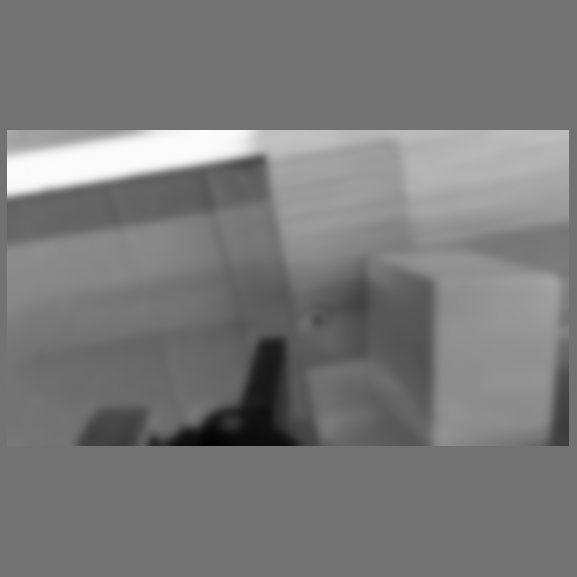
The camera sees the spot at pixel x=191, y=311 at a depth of 27.4 centimeters.
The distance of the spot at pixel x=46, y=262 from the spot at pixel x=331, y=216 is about 15.5 centimeters.
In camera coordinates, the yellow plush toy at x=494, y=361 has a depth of 12.8 centimeters.
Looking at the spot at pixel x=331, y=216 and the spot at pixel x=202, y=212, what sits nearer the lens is the spot at pixel x=331, y=216.
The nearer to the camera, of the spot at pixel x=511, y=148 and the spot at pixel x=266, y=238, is the spot at pixel x=511, y=148.
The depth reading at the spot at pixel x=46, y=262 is 27.3 centimeters.
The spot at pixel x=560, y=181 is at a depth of 16.1 centimeters.
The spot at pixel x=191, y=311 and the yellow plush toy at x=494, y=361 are 17.0 centimeters apart.
